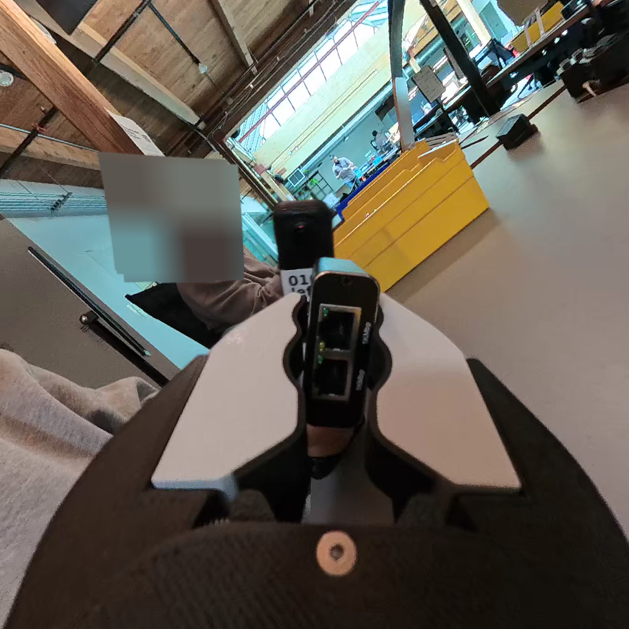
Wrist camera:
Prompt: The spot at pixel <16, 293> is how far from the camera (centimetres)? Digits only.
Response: 390.1

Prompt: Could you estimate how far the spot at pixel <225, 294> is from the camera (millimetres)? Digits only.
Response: 1105

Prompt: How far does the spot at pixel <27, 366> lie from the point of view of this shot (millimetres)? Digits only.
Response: 355

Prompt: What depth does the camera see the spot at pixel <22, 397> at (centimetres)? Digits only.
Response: 30.5

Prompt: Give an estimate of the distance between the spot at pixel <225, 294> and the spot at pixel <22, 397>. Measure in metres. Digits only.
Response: 0.811

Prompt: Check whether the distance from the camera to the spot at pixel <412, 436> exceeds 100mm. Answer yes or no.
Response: no

